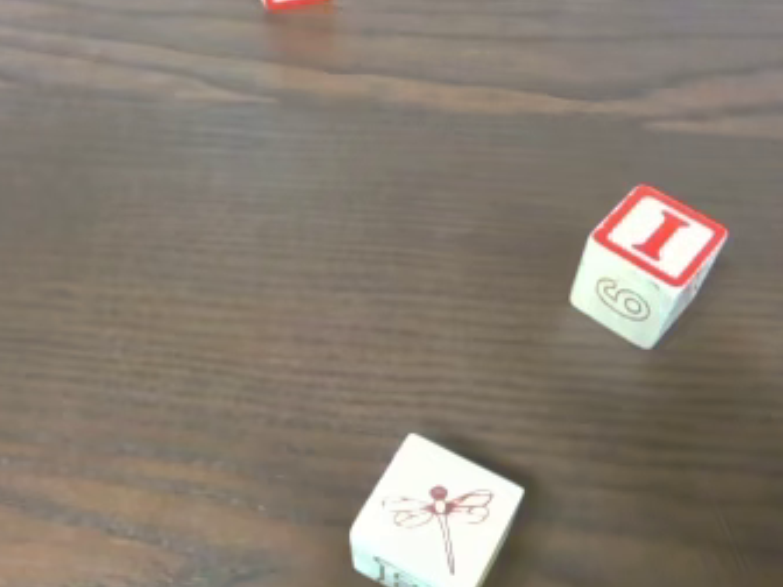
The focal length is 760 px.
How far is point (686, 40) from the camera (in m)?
0.308
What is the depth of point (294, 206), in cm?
26.0
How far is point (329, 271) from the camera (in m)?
0.245
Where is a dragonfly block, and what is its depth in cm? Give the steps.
Location: (436, 529)
Endpoints: (370, 494), (494, 558)
Size in pixels = √((494 - 370)² + (558 - 494)²) = 140 px
True size ≈ 3.1 cm
Distance from the camera = focal length × true size / size in pixels = 760 × 3.1 / 140 = 16.8 cm
